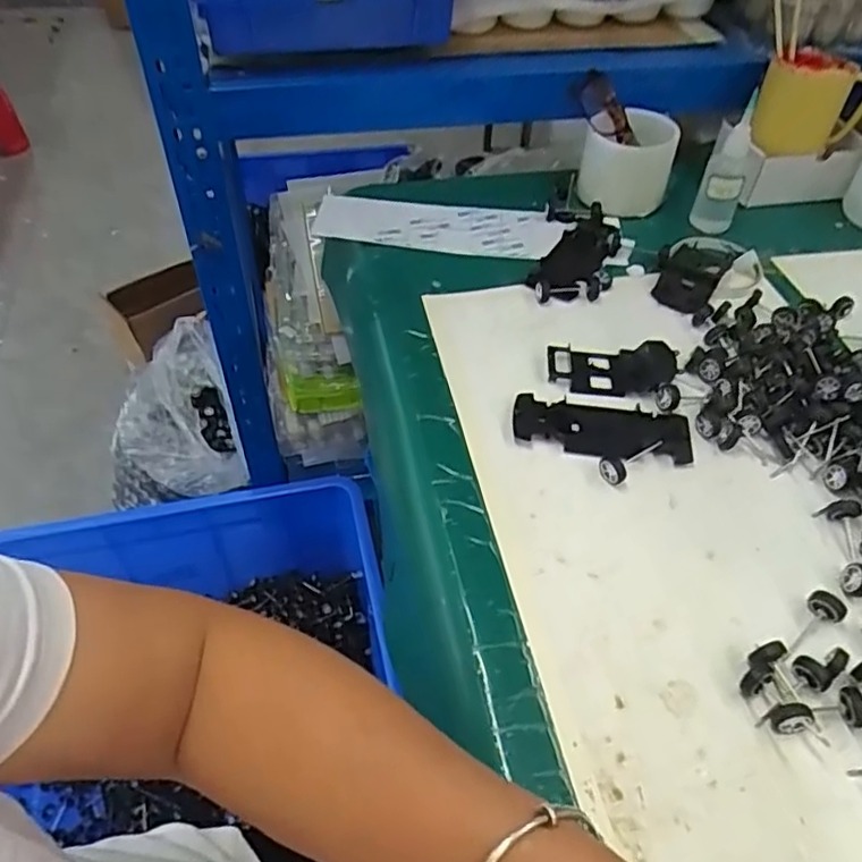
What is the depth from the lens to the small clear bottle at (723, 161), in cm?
65.5
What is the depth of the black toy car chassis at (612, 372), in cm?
53.1
